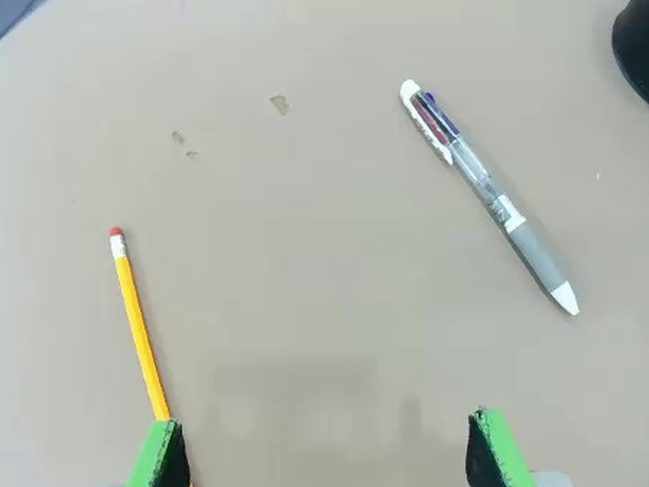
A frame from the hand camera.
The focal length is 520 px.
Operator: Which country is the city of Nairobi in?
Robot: Nairobi is in Kenya.
Operator: How far from the camera would you say the yellow pencil located at [159, 388] is, in cm?
Robot: 24.9
Operator: Camera distance of the silver-white pen located at [490, 197], in cm?
Robot: 24.5
Operator: What is the distance between the camera and the point at [379, 448], in cm?
Robot: 23.5
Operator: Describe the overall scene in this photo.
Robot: A pencil lies on the left and a pen lies on the right of a plain, light surface with a few worn marks. Two gripper fingertips reach in from the bottom edge, and part of a dark object shows at the upper right.
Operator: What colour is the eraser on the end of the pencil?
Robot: Red
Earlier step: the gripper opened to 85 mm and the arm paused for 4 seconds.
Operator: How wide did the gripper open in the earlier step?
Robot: The gripper opened to 85 mm.
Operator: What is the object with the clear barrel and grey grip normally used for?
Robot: It is normally used for writing in ink.
